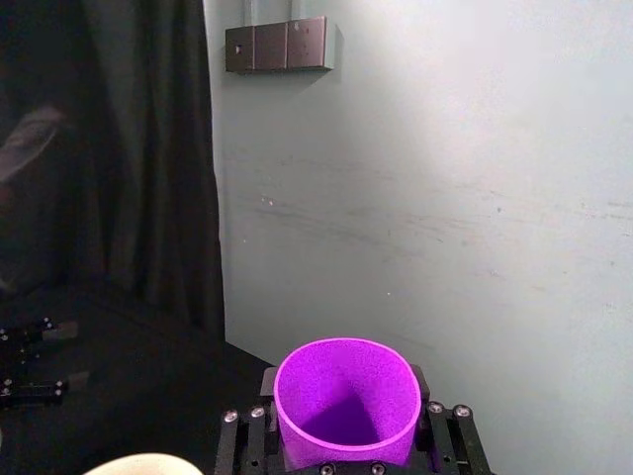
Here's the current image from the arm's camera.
| distance camera to the cup @ <345, 402> (m) | 0.159 |
| the spot at <584, 267> or the dark curtain @ <109, 168> in front | spot at <584, 267> |
| sensor-to-spot at <341, 380> distance (m) | 0.158 |
| camera depth of the spot at <373, 122> (m) | 0.752 |
| the spot at <296, 307> distance from viewpoint (m) | 0.964 |
| front-most of the spot at <224, 145>, the spot at <291, 77> | spot at <291, 77> |
| the spot at <510, 451> depth from viewpoint (m) | 0.737 |
| range the cup @ <345, 402> to the dark curtain @ <109, 168> (m) | 0.890 |
